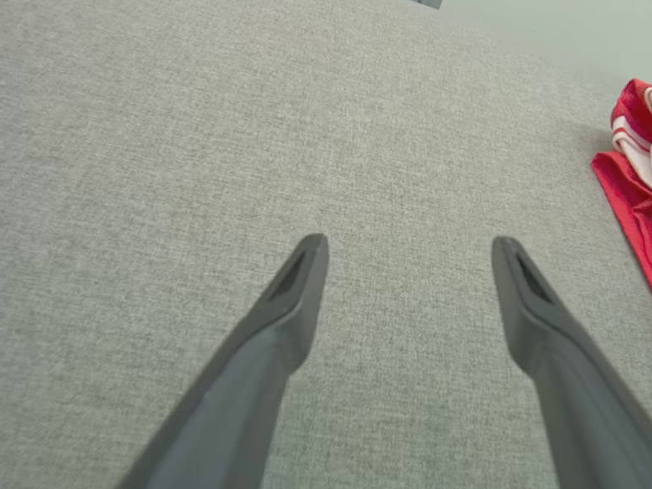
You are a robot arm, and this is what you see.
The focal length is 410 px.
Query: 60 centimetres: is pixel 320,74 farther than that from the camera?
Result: no
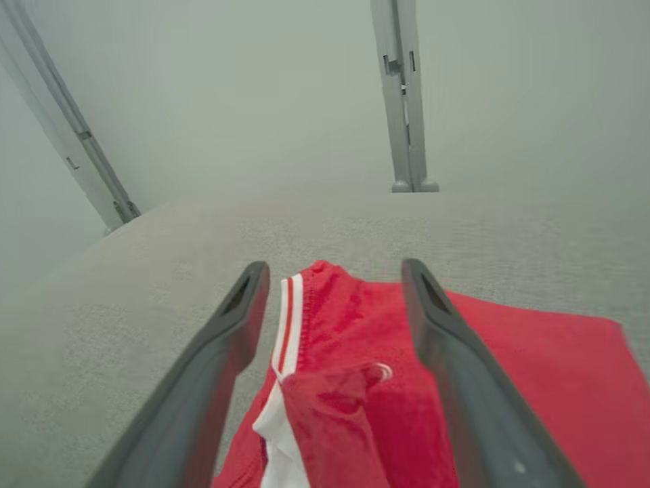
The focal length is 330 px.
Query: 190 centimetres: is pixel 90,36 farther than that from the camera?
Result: no
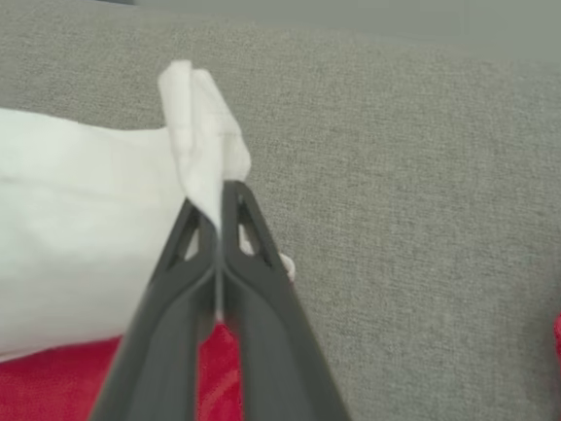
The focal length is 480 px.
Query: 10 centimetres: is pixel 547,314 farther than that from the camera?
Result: yes
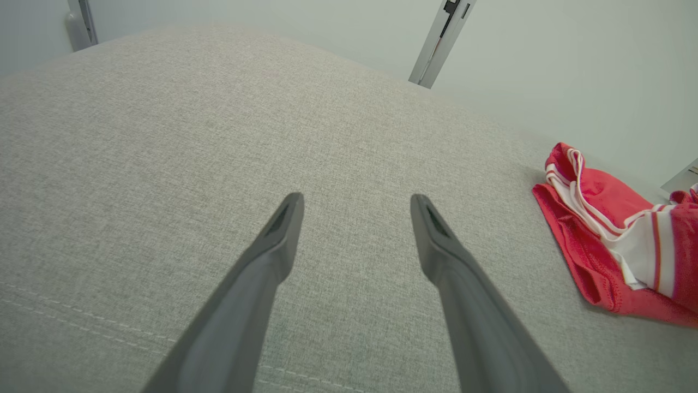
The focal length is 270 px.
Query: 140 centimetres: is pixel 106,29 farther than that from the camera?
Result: no
